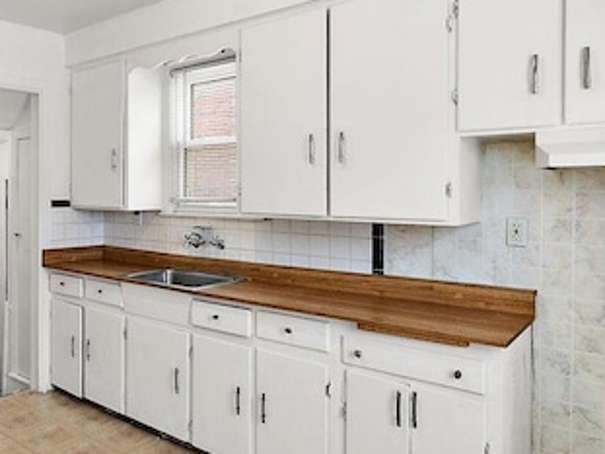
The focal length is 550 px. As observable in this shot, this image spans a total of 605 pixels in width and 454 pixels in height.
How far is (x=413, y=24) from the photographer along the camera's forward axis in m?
2.43

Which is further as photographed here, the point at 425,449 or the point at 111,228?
the point at 111,228

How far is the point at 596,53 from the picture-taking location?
2115 mm

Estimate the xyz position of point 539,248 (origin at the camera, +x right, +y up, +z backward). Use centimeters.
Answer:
(96, -8, -258)

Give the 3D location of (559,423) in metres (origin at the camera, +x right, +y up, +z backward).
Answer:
(1.01, -0.80, -2.60)

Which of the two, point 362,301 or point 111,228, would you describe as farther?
point 111,228

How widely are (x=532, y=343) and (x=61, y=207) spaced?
2972 millimetres

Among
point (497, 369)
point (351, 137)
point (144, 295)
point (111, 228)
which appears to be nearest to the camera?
point (497, 369)

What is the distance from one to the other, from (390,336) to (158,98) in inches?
89.7

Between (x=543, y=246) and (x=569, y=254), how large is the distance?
0.30 ft

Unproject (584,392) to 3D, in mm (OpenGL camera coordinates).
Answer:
(1085, -650, -2549)

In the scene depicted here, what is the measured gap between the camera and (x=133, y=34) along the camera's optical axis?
328 cm

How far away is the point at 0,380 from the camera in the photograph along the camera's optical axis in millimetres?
4951

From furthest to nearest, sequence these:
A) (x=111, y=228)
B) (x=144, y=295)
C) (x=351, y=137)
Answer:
1. (x=111, y=228)
2. (x=144, y=295)
3. (x=351, y=137)

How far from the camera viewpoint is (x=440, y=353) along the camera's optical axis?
2.23 m

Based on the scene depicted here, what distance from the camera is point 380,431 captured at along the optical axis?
2.37m

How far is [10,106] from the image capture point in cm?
369

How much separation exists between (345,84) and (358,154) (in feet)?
1.11

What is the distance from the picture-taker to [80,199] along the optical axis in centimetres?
367

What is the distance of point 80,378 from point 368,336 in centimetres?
210

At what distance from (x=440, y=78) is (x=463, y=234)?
74 cm

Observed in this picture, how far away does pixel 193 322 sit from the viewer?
9.52ft

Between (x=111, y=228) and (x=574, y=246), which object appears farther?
(x=111, y=228)
